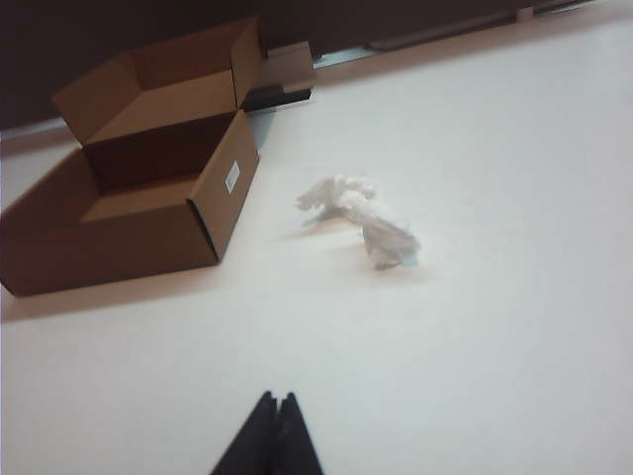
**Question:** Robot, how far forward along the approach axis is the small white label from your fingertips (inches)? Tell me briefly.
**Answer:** 12.7 in more.

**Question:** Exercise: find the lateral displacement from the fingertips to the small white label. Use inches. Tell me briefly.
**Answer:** Something like 3.2 in left.

